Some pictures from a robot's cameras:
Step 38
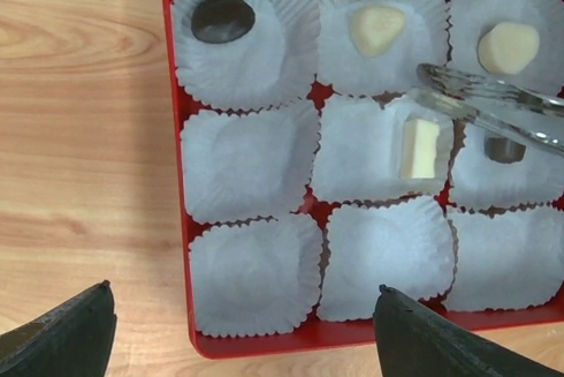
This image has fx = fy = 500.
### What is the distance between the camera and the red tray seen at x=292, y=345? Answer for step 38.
About 0.279 m

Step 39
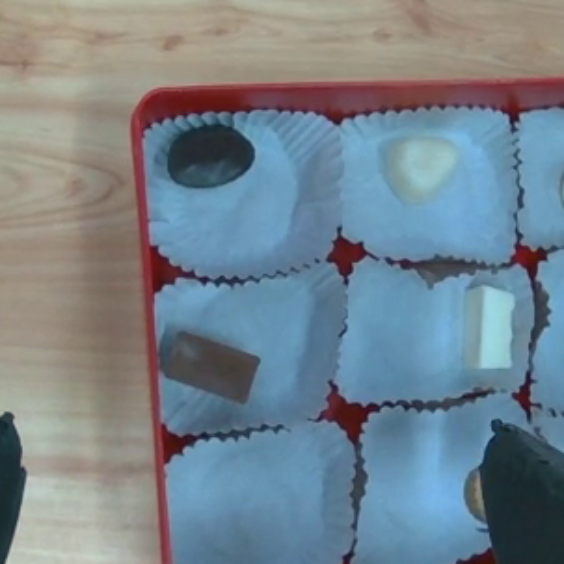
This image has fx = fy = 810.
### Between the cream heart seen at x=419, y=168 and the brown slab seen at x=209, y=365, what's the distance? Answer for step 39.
About 0.125 m

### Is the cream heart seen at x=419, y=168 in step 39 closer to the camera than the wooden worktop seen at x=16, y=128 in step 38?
No

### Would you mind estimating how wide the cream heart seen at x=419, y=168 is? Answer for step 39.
About 0.031 m

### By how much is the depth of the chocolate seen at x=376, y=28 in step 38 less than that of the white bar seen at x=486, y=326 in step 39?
0.052 m

